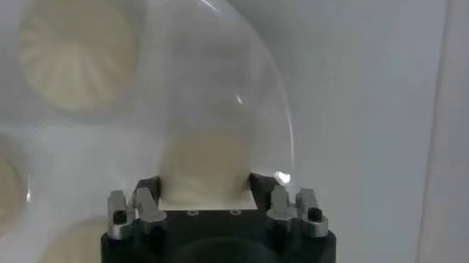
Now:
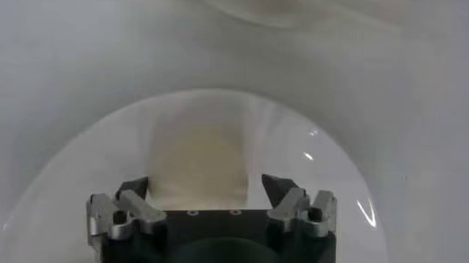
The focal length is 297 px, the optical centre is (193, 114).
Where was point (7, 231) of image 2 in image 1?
out of view
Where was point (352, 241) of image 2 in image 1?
[258, 122]
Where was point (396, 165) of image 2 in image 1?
[311, 50]
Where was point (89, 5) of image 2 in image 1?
out of view
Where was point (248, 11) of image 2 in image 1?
out of view
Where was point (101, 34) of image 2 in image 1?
out of view
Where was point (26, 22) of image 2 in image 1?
out of view
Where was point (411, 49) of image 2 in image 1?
out of view
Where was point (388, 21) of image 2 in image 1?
out of view
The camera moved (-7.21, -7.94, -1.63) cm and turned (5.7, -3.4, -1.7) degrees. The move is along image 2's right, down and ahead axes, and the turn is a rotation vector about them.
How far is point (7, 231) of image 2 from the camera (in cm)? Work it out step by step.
Same point in image 1: out of view, so can't triangulate
Depth by eye ≈ 20.0 cm
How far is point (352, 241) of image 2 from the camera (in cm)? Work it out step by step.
Same point in image 1: (258, 122)
Lens distortion: small
Without the rotation = (258, 122) rotated by (-5.7, 3.4, 1.7) degrees = (277, 154)
Shift in y = 154 - 241 = -87 px
Pixels from centre = 154 - 114 = 40 px
Depth = (focal length × move down - pixels from centre × move ahead) / shift = (297 × (-7.94) - 40 × (-1.63)) / (-87) = (-2358.18 - (-65.2)) / (-87) = -2292.98 / (-87) = 26.4 cm
